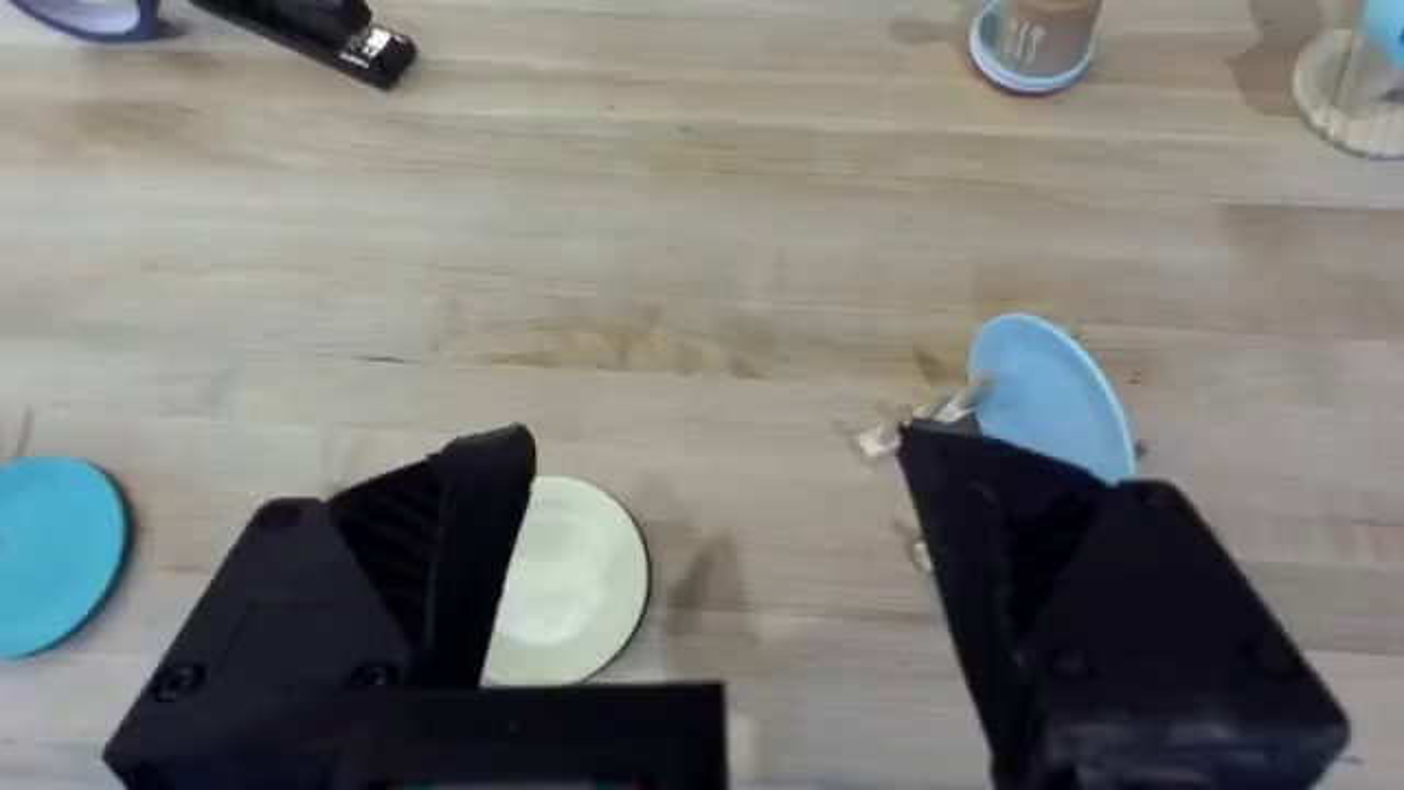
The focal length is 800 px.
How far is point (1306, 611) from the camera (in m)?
0.43
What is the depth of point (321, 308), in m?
0.51
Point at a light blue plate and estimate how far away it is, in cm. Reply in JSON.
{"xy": [1054, 396], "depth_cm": 39.1}
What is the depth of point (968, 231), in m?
0.52
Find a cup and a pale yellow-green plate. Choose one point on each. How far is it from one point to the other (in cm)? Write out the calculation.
Cup: pixel (1032, 40), depth ~ 51.1 cm
Pale yellow-green plate: pixel (575, 576), depth ~ 44.5 cm
Difference across the image ~ 42.9 cm
Depth difference = 51.1 - 44.5 = 6.6 cm
Straight-line distance = sqrt(difference across the image**2 + depth difference**2) = sqrt(42.9**2 + 6.6**2) = 43.4 cm
